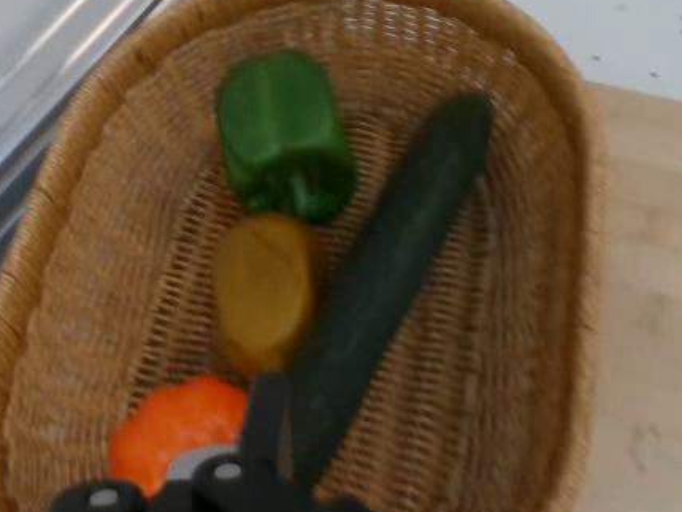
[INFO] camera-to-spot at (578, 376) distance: 38.7 centimeters
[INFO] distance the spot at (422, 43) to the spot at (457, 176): 9.3 centimeters
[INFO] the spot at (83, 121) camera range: 47.9 centimeters
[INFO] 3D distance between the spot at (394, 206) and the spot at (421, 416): 10.0 centimeters
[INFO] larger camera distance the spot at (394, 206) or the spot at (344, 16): The spot at (344, 16)
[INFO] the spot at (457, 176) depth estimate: 47.5 centimeters
